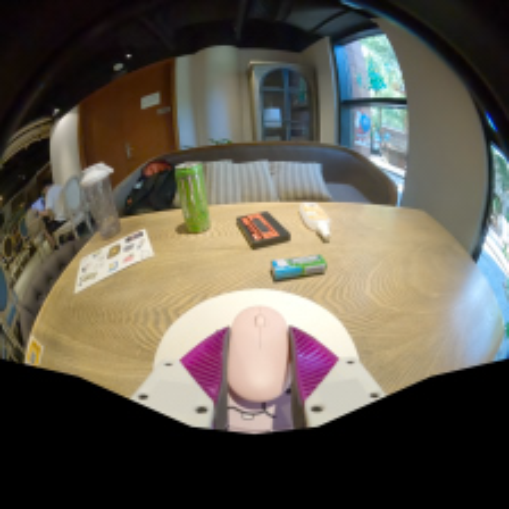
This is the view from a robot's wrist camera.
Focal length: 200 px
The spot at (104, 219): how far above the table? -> It's 5.6 centimeters up.
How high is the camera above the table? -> It's 21.0 centimeters up.
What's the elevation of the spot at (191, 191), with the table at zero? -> It's 9.5 centimeters up.
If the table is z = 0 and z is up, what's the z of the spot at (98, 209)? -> Its height is 9.0 centimeters.
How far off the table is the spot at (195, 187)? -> Its height is 10.1 centimeters.
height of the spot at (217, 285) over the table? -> It's 0.0 centimeters up.
